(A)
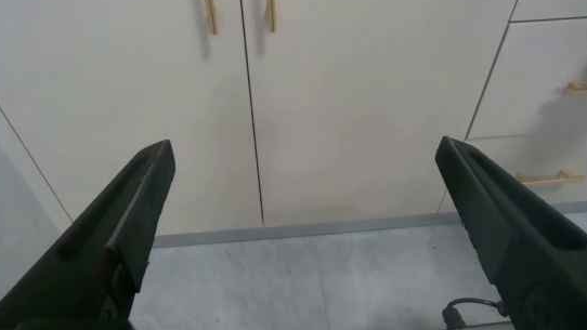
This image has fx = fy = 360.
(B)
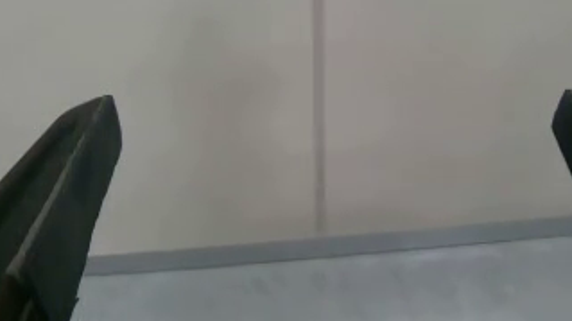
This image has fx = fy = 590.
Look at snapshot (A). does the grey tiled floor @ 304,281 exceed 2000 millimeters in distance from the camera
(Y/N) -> N
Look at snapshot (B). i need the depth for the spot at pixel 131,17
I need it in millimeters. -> 566 millimeters
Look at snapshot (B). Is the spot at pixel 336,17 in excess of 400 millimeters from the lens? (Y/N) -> Y
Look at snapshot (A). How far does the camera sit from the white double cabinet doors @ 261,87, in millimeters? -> 571 millimeters
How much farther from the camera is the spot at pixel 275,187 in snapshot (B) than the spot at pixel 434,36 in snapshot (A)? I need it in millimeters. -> 194 millimeters
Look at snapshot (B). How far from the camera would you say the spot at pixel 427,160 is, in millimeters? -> 731 millimeters
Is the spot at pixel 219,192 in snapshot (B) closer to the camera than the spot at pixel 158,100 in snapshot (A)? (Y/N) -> N
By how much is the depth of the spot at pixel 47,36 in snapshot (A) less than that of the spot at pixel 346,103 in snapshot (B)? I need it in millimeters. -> 174 millimeters
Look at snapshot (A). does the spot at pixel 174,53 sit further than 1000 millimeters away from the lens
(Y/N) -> N
